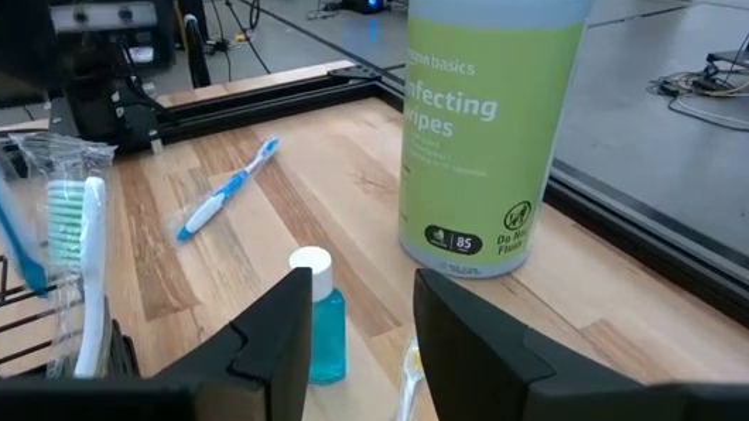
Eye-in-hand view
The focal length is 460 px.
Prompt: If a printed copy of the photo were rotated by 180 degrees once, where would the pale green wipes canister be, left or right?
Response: left

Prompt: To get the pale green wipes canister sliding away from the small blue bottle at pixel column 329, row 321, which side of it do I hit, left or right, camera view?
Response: left

